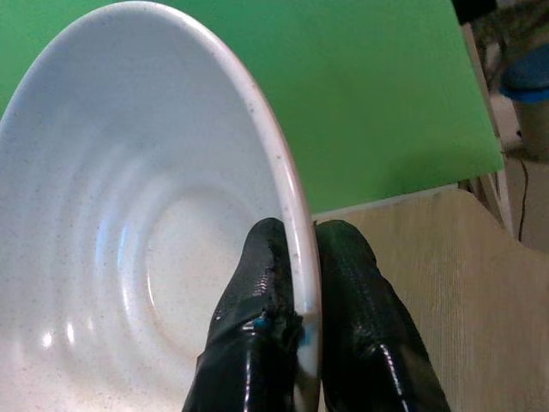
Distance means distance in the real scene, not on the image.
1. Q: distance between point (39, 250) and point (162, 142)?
87mm
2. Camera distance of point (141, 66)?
117mm
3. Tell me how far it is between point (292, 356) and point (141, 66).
103mm
